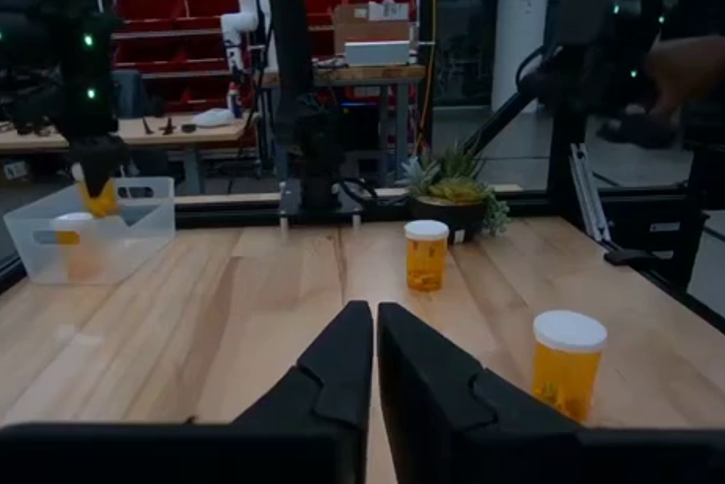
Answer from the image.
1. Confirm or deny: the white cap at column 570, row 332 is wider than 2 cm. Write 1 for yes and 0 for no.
1
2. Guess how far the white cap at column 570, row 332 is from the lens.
It's 33.7 cm away.
